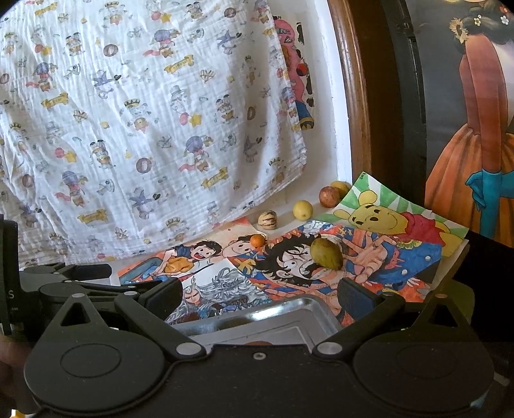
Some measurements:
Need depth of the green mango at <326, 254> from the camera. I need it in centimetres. The camera is 44.3 centimetres from the green mango at <326, 254>.
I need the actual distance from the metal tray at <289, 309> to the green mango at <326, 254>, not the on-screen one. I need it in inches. About 5.3 inches.
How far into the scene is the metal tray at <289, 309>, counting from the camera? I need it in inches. It's roughly 14.6 inches from the lens.
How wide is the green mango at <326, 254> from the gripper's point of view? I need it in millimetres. Close to 69 millimetres.
